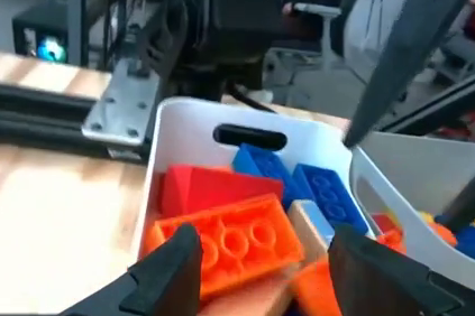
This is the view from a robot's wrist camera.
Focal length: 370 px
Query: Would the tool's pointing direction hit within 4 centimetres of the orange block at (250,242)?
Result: yes
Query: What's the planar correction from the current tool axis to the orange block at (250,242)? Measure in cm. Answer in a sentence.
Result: Move the gripper 0.2 centimetres to the left and 2.1 centimetres down.
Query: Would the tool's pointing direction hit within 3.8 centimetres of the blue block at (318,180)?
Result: no
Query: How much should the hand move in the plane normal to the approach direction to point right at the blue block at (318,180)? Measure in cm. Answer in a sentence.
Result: Move the gripper 4.8 centimetres to the right and 2.7 centimetres down.
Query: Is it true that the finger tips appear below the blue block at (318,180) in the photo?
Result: Yes.
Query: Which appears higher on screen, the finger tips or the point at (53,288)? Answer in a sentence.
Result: In the 2D image, the finger tips appear higher than the point at (53,288).
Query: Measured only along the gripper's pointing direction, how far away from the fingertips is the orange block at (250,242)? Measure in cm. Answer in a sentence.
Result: The orange block at (250,242) lies ahead of the gripper tips, along the gripper axis, by 3.9 centimetres.
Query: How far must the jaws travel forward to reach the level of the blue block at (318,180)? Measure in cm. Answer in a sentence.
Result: To be level with the blue block at (318,180), the gripper must still advance 13.0 centimetres.
